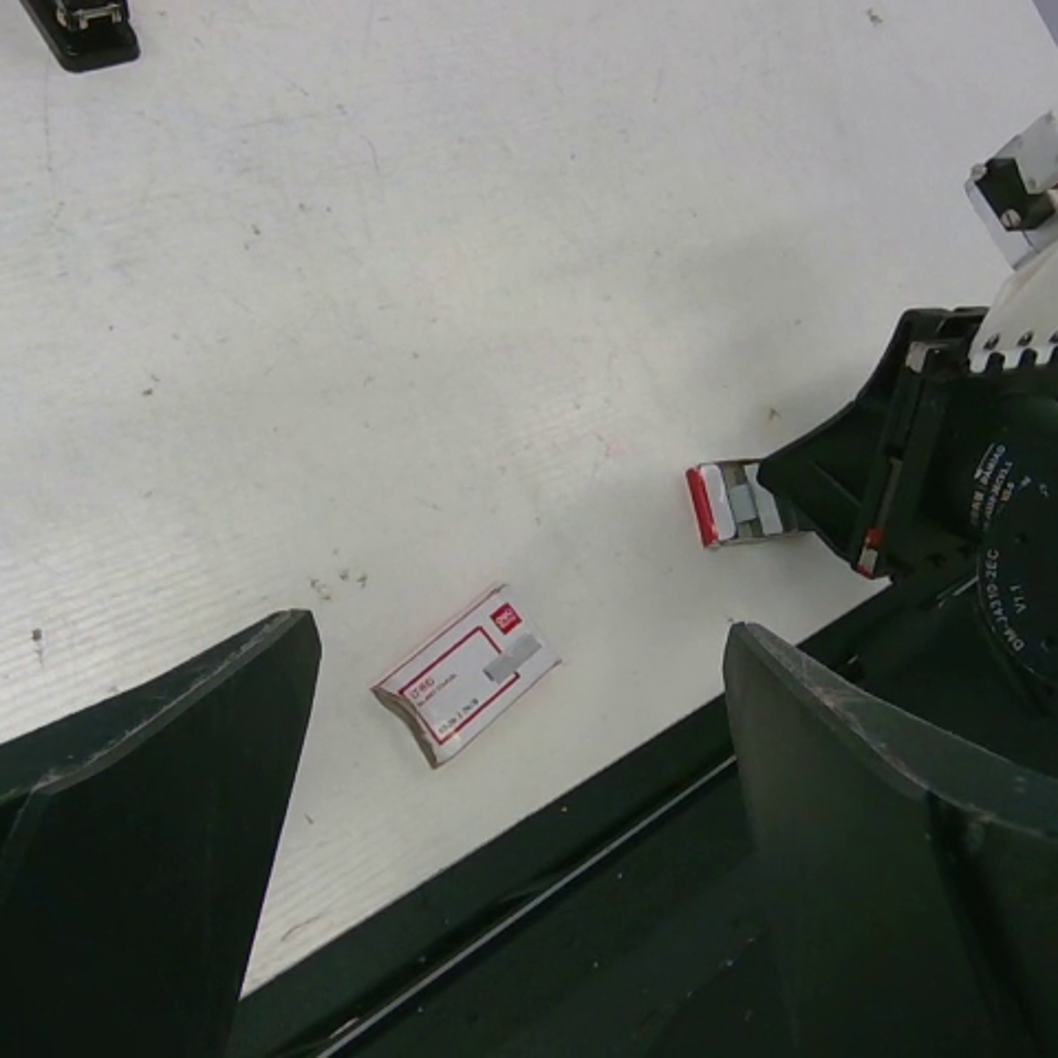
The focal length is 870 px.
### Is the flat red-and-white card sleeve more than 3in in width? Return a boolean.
false

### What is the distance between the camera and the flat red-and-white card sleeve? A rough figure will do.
13in

